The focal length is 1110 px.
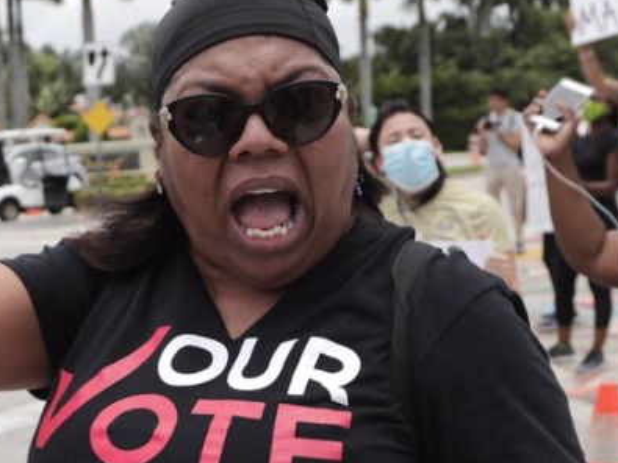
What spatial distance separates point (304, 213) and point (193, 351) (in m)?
0.26

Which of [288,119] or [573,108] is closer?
[288,119]

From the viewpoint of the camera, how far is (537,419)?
4.89 feet

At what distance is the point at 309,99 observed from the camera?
1.62m

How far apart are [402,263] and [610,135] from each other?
623cm

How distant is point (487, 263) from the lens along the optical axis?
4.50 meters

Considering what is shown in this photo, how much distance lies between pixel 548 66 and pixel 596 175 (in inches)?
2156

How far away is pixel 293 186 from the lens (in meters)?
1.63

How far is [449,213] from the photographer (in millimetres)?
4975

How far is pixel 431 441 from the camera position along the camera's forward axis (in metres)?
1.48

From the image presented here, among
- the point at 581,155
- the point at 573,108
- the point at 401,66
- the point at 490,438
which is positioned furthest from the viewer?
the point at 401,66

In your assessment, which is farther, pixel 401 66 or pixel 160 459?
pixel 401 66

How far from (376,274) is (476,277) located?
5.4 inches

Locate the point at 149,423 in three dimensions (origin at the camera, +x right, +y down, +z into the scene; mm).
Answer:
(-216, 260, 1494)

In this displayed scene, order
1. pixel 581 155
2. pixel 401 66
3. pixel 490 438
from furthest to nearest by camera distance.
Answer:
pixel 401 66 > pixel 581 155 > pixel 490 438

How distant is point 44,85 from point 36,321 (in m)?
65.6

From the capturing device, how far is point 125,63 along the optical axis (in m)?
64.0

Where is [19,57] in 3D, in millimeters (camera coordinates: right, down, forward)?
(-11358, -6894, 43032)

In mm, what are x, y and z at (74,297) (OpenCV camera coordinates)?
(-377, 107, 1764)

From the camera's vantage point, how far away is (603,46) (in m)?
61.3

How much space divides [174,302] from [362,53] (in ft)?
146

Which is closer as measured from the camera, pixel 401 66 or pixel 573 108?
pixel 573 108

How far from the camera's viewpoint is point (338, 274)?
1.61 meters
